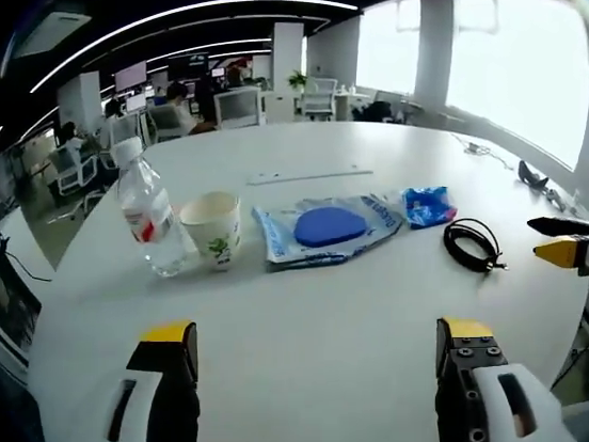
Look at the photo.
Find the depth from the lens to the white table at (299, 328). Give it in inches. The camera is 8.3 in from the white table at (299, 328).
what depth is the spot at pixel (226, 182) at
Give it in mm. About 483 mm.
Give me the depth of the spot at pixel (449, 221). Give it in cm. Roughly 35.4 cm from the viewpoint.
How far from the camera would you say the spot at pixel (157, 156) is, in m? It's about 0.712 m away.
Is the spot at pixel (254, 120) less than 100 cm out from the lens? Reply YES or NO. NO
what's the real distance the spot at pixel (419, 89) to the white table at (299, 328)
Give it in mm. Somewhere around 3373 mm.
